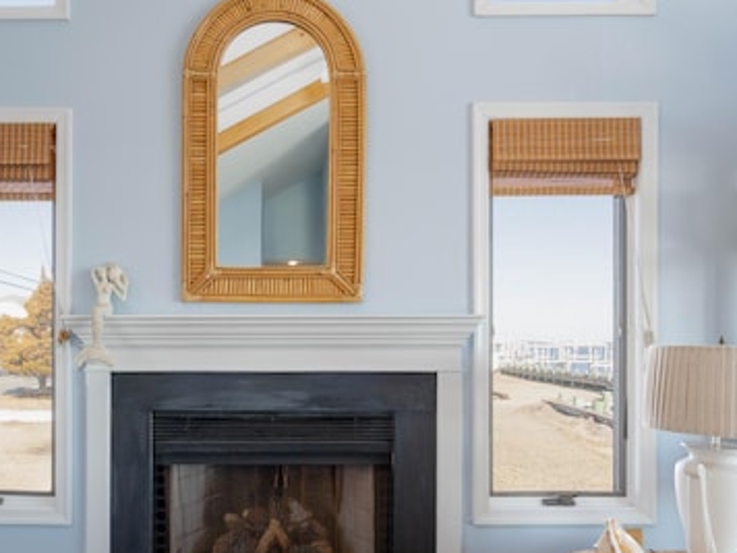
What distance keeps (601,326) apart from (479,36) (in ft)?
3.98

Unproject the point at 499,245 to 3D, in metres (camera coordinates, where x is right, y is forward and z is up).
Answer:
(0.50, 2.82, 0.12)

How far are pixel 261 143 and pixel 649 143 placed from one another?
57.3 inches

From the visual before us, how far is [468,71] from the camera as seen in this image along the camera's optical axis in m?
2.74

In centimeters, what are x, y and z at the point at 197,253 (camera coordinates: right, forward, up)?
(-64, 256, 8)

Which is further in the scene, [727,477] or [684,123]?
[684,123]

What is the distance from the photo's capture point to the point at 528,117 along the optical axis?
274 centimetres

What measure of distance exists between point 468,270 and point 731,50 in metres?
1.29

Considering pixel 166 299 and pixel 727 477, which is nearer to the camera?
pixel 727 477

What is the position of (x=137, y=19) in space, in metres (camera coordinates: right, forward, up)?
(-0.88, 2.62, 0.97)

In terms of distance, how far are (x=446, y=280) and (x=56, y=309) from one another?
1.48 metres

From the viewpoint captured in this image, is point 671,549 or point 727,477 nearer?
point 727,477

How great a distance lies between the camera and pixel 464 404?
2651 mm

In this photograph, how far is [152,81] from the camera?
8.55 ft

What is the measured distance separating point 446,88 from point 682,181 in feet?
3.14

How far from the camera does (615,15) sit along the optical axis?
9.25 ft

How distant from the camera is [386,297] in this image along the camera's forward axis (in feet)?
8.67

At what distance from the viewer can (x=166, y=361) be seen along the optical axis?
2.49 m

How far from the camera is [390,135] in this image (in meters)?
2.69

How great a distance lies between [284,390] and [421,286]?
64 centimetres

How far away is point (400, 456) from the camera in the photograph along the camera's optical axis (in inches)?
102
